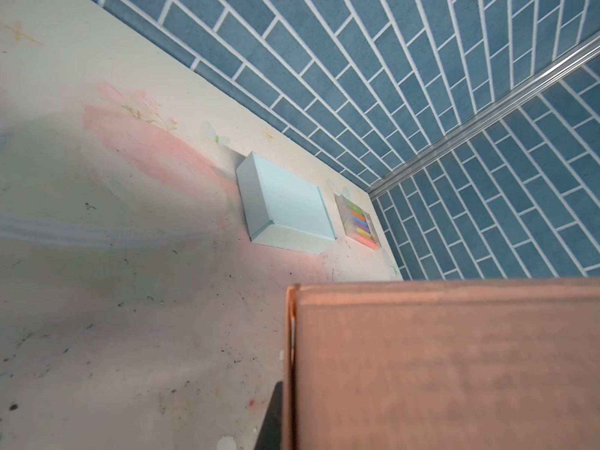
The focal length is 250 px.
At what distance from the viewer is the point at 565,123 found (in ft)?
2.121

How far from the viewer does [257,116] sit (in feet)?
1.653

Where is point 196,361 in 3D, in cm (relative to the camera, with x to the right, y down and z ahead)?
(-8.8, 10.8, 20.3)

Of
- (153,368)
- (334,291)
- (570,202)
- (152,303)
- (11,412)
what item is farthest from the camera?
(570,202)

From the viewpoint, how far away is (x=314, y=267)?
40.7cm

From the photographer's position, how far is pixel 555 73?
666 millimetres

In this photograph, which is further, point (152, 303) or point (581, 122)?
point (581, 122)

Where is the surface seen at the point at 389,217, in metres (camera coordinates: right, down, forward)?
(0.303, -0.017, 0.870)

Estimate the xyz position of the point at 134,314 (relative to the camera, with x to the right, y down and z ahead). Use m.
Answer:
(-0.128, 0.065, 0.187)

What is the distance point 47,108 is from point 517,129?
3.070 ft

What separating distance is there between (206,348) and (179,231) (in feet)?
0.361

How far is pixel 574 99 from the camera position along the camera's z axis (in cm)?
64.7

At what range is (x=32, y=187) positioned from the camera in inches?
7.07

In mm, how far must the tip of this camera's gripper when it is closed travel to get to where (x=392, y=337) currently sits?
56

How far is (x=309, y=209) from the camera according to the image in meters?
0.391

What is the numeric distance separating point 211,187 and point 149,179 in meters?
0.074

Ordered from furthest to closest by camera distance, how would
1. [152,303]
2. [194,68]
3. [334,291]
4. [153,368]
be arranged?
[194,68] → [152,303] → [153,368] → [334,291]

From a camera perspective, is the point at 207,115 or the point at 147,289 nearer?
the point at 147,289

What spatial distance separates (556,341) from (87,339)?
0.752 feet

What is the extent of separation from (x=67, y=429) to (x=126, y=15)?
0.458 metres

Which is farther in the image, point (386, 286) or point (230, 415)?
point (230, 415)

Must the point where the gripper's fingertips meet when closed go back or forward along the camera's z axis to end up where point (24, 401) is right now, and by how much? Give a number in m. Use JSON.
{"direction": "forward", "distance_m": 0.037}

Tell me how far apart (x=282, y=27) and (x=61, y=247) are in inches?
16.69

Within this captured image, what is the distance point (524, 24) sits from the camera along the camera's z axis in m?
0.558

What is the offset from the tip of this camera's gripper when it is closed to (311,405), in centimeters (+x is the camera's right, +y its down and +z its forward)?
(0.6, -2.7, -4.5)

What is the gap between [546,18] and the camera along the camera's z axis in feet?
1.844

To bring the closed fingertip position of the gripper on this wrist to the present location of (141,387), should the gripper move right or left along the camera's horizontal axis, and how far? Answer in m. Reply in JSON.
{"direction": "left", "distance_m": 0.109}
